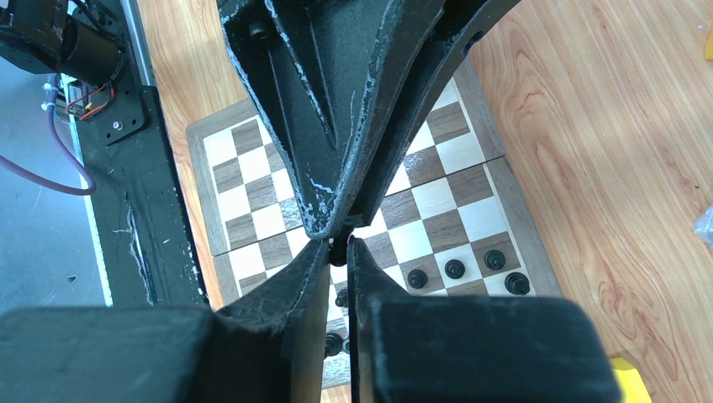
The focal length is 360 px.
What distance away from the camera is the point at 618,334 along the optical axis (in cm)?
28.1

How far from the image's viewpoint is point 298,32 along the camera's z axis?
11.0 cm

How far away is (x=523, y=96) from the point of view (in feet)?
1.041

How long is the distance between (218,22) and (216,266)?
0.279m

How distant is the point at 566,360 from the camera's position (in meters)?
0.031

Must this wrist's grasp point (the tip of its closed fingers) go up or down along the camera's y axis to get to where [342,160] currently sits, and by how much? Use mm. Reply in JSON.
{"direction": "up", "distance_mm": 30}

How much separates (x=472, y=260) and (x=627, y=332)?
13.1 centimetres

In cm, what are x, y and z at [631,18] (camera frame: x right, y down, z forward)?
(23.4, -15.2, 29.9)

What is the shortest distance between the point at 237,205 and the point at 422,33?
297 millimetres

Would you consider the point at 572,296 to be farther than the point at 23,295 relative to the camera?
No

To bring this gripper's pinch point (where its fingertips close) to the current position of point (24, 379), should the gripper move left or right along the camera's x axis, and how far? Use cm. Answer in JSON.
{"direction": "left", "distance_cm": 2.2}

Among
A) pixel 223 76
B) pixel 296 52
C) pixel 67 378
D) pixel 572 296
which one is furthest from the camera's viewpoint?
pixel 223 76

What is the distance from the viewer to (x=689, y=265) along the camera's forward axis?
0.273m

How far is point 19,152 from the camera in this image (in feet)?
1.583

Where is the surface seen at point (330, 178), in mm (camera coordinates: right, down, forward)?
(-8, -7, 122)

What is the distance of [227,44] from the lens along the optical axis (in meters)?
0.118

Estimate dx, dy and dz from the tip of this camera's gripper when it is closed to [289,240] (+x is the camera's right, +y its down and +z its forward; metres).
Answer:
(-0.053, 0.020, 0.188)

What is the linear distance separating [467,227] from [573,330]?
27.3 cm

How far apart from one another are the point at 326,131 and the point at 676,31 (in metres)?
0.340

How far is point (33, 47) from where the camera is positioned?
341 millimetres

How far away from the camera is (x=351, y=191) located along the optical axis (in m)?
0.120

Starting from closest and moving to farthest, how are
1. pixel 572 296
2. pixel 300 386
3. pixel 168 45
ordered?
pixel 300 386, pixel 572 296, pixel 168 45

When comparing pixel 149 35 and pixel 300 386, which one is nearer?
pixel 300 386

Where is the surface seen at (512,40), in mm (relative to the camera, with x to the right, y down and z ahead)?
(144, -144, 324)

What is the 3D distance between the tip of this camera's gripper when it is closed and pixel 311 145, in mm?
45

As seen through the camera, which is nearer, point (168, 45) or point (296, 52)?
point (296, 52)

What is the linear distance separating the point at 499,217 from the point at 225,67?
0.330m
